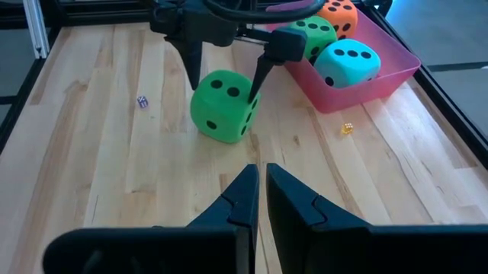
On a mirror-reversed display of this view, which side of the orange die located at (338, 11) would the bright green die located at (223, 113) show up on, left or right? Right
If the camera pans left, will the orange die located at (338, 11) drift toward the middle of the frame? No
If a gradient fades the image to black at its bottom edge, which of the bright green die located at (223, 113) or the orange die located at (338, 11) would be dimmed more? The bright green die
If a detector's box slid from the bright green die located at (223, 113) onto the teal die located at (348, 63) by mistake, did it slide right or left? Right
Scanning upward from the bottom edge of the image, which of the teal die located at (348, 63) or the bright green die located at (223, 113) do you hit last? The teal die
